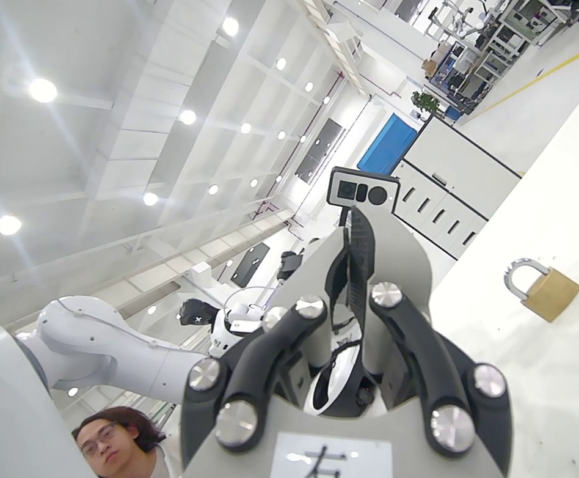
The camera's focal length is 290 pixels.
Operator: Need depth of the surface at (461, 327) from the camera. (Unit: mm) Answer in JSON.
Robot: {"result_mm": 379}
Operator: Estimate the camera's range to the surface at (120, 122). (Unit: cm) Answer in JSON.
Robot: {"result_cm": 333.1}
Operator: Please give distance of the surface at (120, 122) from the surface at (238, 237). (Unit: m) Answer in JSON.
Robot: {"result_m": 3.417}
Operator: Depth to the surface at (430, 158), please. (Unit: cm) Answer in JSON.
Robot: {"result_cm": 185.6}
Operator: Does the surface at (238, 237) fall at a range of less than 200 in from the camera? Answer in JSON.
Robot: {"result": false}
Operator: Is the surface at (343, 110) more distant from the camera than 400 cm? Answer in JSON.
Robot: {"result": true}
